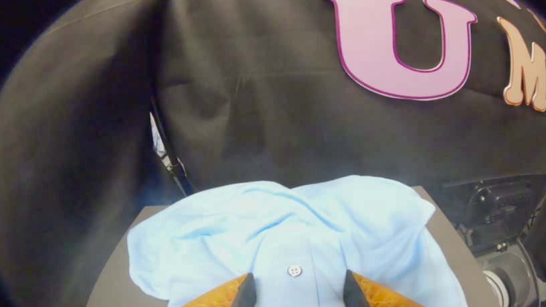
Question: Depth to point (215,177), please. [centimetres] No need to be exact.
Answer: approx. 58 centimetres

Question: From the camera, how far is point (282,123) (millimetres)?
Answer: approx. 479 millimetres

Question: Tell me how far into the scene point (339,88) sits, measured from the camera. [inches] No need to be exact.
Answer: approx. 17 inches

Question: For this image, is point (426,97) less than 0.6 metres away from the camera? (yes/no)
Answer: yes

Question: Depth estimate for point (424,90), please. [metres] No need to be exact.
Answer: approx. 0.38 metres

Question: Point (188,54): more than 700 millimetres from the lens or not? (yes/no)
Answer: no

